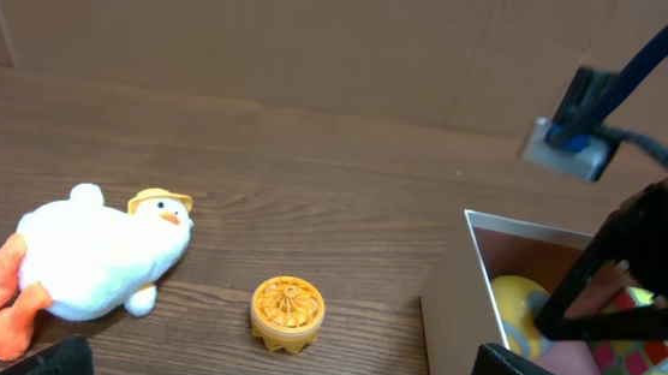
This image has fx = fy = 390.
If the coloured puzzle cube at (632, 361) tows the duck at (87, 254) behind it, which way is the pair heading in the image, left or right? right
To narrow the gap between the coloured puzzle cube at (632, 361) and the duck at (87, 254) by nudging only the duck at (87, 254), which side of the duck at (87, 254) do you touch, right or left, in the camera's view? left
